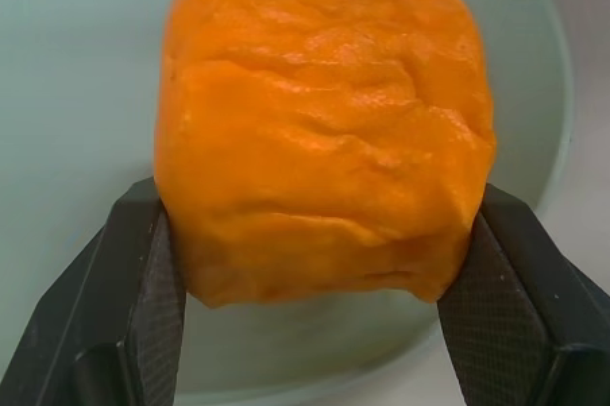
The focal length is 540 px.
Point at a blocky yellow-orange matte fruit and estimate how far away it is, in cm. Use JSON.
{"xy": [324, 135], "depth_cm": 7.7}
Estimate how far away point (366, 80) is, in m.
0.08
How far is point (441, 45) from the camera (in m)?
0.09
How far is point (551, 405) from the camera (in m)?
0.06
